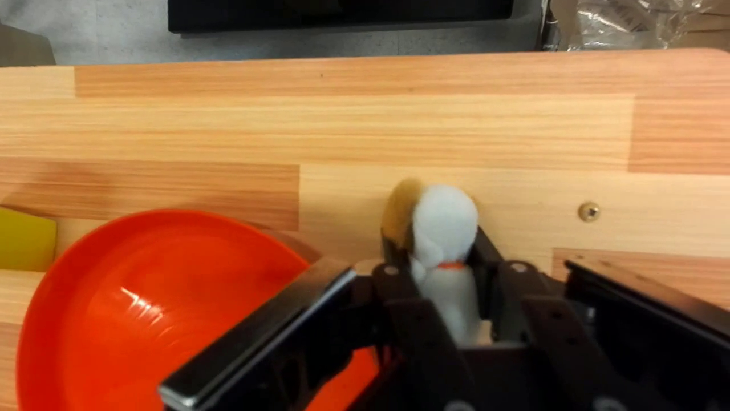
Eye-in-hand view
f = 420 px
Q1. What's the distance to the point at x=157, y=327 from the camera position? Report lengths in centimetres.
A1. about 21.0 cm

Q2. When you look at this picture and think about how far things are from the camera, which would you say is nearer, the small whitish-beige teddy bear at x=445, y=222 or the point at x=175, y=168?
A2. the small whitish-beige teddy bear at x=445, y=222

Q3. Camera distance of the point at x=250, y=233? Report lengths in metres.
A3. about 0.185 m

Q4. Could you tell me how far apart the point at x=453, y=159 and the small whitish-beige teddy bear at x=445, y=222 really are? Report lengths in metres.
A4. about 0.042 m

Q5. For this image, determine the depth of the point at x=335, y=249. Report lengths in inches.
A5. about 7.6 in

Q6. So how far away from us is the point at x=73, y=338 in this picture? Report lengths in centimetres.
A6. about 21.6 cm

